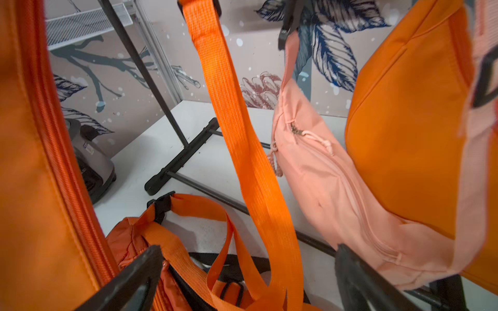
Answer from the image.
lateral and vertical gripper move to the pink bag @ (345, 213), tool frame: right 12.1 centimetres, then down 7.2 centimetres
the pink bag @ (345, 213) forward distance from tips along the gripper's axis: 10.3 centimetres
